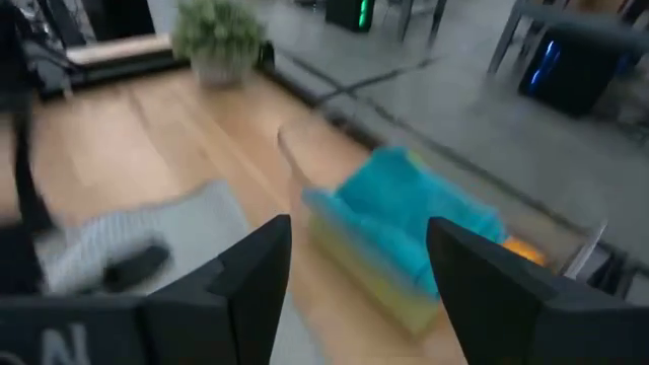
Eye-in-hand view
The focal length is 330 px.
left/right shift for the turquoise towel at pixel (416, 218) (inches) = right by 2.9
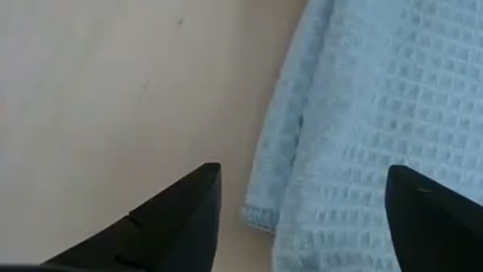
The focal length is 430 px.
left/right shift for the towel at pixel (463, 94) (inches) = right by 2.8
